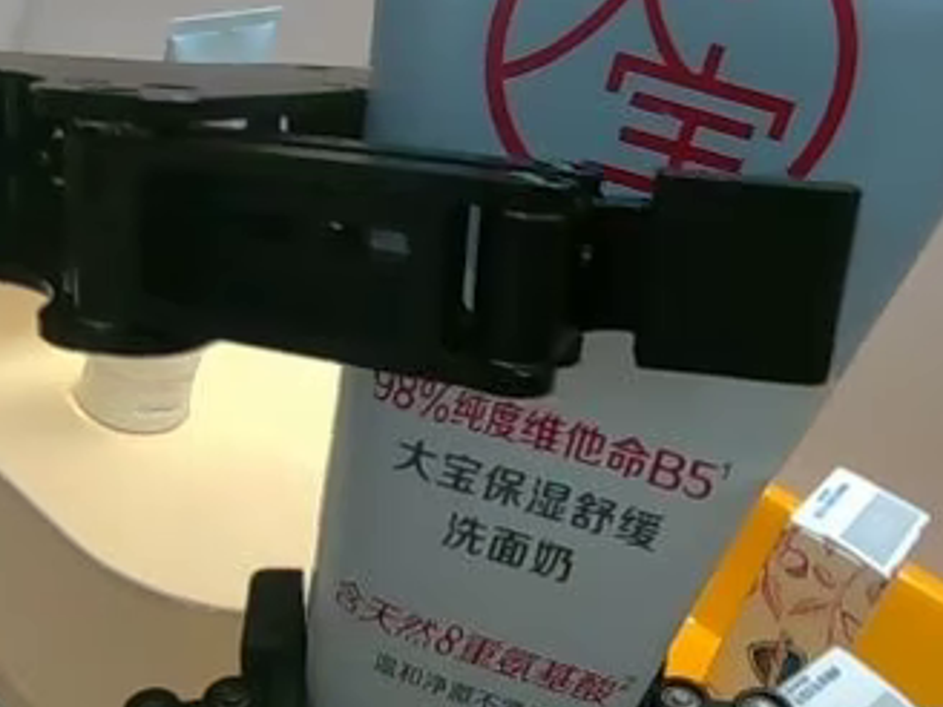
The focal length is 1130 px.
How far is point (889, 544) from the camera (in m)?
0.361
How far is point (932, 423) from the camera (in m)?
0.476
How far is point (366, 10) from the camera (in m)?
0.624
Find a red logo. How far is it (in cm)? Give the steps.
Pixel: (714, 107)
Edge pixels: (490, 31), (858, 31)
Size in the image = 858 - 490 = 368 px
Physical size ~ 3.7 cm
Depth = focal length * physical size / size in the image = 1130 * 3.7 / 368 = 11.4 cm
